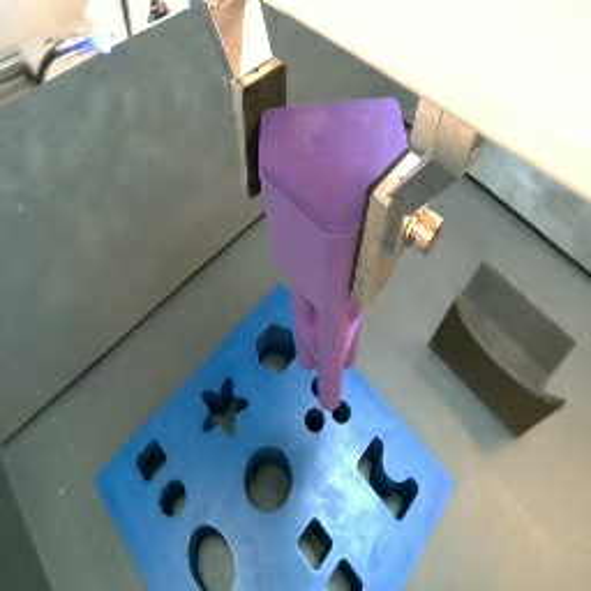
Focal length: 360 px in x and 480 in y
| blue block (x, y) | x=220, y=485 |
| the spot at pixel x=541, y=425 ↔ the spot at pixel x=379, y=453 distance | 8.0 inches |
